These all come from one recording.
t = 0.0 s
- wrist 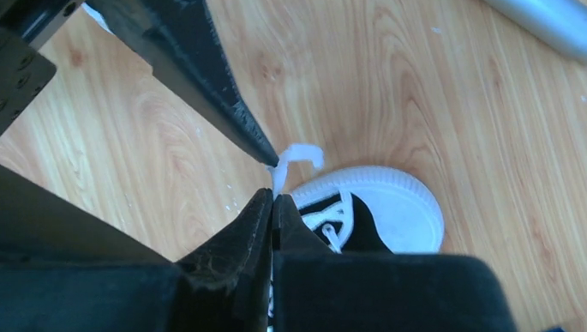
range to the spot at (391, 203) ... 0.27 m.
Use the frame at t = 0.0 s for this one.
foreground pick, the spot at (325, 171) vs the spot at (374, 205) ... The spot at (374, 205).
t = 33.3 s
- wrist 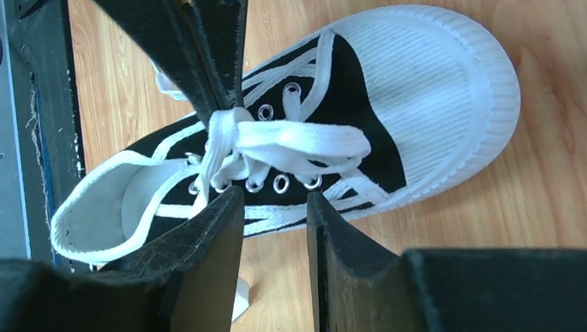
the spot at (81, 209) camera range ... 0.21 m.
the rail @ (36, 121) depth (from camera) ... 0.39 m.
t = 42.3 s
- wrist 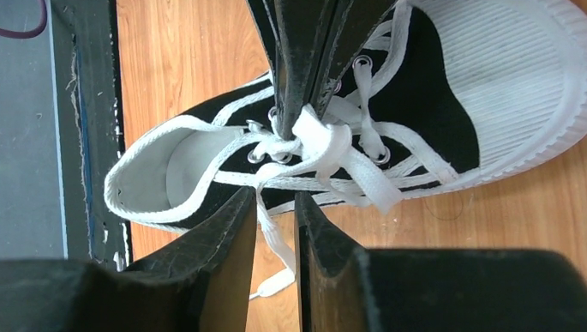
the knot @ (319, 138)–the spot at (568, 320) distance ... 0.10 m.
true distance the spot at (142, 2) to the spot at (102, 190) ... 0.19 m.
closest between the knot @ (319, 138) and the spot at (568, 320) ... The spot at (568, 320).
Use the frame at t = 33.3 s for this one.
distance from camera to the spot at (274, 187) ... 0.16 m.
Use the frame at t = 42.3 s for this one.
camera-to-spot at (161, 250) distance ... 0.09 m.
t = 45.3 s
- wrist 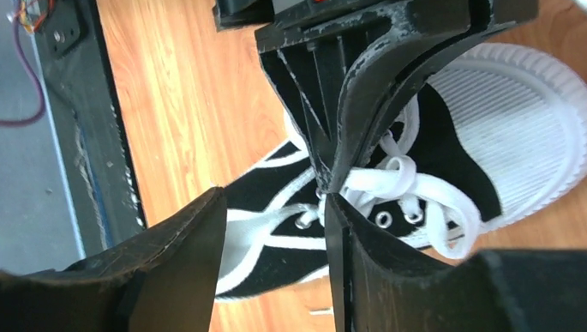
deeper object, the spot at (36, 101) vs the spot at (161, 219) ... The spot at (36, 101).
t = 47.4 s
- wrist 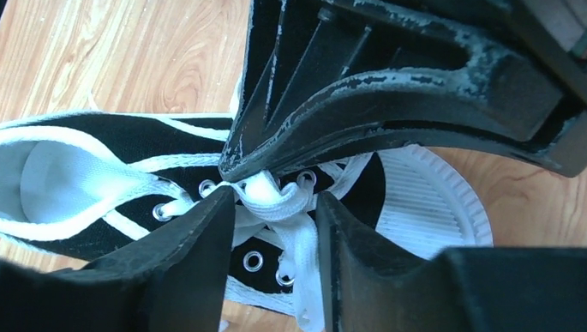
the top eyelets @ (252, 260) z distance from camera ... 0.15 m.
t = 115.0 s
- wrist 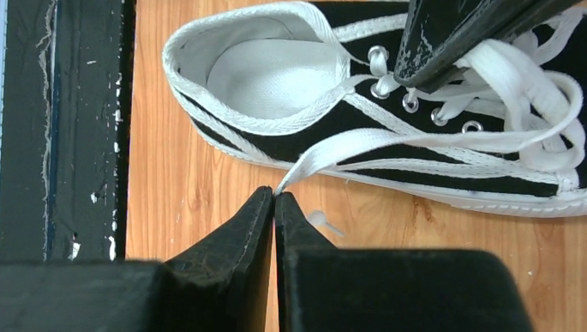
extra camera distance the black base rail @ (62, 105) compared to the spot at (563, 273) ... 0.10 m.
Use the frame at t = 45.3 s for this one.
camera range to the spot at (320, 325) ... 0.27 m.
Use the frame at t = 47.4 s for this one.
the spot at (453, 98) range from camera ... 0.06 m.
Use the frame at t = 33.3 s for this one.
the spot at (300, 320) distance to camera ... 0.22 m.
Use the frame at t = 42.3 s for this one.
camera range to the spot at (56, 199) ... 0.43 m.
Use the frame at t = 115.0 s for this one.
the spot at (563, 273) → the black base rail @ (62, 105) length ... 0.35 m.
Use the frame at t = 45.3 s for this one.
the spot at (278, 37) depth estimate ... 0.14 m.
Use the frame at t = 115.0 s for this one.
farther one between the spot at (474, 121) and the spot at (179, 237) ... The spot at (179, 237).
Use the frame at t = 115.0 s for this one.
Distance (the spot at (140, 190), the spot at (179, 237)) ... 0.05 m.
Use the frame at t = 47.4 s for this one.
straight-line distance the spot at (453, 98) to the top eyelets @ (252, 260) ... 0.12 m.
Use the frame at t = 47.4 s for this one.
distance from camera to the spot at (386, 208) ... 0.15 m.
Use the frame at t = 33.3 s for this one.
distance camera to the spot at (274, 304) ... 0.23 m.
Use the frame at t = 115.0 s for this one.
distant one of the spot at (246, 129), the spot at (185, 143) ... The spot at (185, 143).
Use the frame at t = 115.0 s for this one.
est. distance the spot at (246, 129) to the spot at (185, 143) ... 0.11 m.
